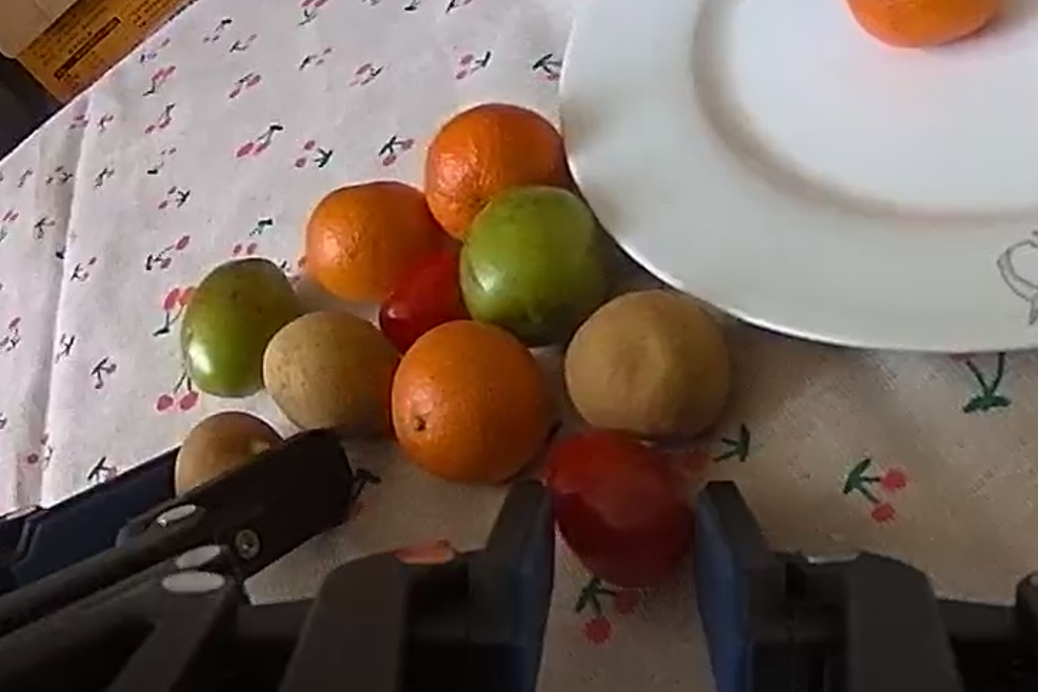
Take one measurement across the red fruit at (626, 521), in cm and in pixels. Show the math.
Physical span ≈ 2.3 cm
Opposite edges: (598, 430), (646, 586)
Apparent span = √((646 - 598)² + (586 - 430)²) = 163 px
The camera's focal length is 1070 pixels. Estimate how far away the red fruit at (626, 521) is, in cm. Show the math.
Depth = focal length × physical span / apparent span = 1070 × 2.3 / 163 = 15.1 cm
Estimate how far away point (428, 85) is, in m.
0.296
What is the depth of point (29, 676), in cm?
7.1
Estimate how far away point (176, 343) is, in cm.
27.1
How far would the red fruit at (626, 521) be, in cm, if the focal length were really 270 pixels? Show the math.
Depth = focal length × physical span / apparent span = 270 × 2.3 / 163 = 3.8 cm
